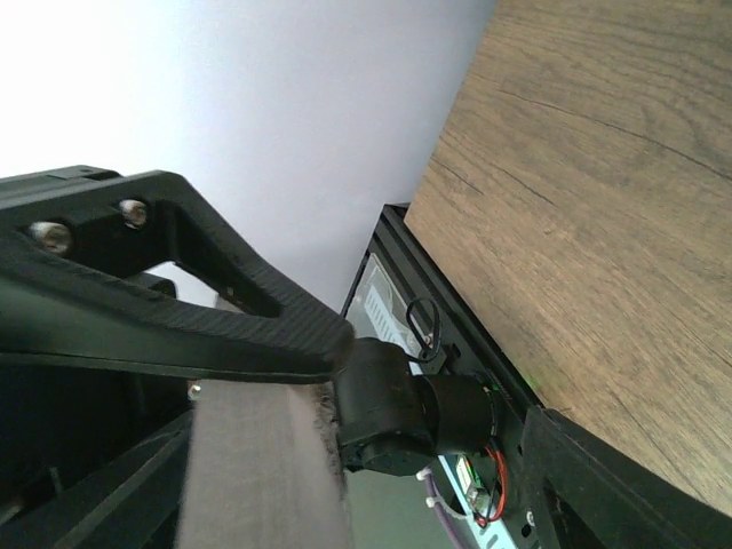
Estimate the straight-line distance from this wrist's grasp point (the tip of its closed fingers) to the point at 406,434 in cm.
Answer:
20.5

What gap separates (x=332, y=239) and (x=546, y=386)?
14.06 inches

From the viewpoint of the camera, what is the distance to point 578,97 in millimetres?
326

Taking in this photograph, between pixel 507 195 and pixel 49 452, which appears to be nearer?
pixel 49 452

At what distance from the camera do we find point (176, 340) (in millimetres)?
80

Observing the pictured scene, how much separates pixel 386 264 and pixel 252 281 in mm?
473

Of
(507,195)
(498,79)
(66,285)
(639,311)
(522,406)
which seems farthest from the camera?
(498,79)

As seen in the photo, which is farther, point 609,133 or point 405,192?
point 405,192

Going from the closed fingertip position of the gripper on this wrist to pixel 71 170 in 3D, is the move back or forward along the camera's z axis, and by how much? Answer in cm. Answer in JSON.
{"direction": "forward", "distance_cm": 2.8}

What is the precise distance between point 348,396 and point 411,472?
0.254 ft

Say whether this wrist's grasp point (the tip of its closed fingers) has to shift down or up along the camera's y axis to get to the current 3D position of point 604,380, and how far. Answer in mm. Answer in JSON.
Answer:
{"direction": "down", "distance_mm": 34}

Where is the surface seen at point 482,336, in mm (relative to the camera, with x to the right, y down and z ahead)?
(104, 55, 391)

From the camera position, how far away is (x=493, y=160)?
1.327 feet

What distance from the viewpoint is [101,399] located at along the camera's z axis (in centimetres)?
13.1

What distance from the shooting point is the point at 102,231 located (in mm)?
100

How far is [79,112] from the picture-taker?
43.1cm

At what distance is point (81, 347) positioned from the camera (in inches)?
3.19

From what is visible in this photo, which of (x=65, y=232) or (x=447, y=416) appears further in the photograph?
(x=447, y=416)

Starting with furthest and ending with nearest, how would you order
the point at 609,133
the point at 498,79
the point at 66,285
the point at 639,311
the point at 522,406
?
the point at 498,79
the point at 522,406
the point at 609,133
the point at 639,311
the point at 66,285

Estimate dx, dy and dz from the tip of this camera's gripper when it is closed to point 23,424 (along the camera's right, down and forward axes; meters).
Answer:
(-0.085, 0.002, 0.012)

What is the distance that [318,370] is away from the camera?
83 millimetres

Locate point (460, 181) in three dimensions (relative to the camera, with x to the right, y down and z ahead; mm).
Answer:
(97, -93, 446)

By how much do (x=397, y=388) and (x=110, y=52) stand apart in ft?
1.310

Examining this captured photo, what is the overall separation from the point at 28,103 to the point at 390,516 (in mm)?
555

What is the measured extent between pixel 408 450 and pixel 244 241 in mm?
219

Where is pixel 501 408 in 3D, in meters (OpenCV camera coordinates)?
(0.107, 0.105, 0.346)

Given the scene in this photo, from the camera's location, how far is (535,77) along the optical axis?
1.204ft
